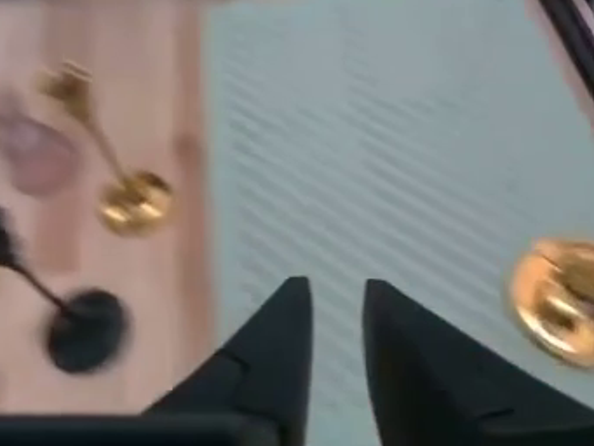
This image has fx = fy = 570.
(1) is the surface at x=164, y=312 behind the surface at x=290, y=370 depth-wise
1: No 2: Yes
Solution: 2
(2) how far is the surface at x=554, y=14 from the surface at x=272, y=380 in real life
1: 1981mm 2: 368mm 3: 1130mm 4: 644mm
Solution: 4
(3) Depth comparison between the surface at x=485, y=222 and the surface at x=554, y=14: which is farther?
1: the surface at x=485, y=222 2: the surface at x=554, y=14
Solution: 2
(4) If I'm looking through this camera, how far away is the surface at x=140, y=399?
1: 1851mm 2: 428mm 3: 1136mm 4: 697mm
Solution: 2
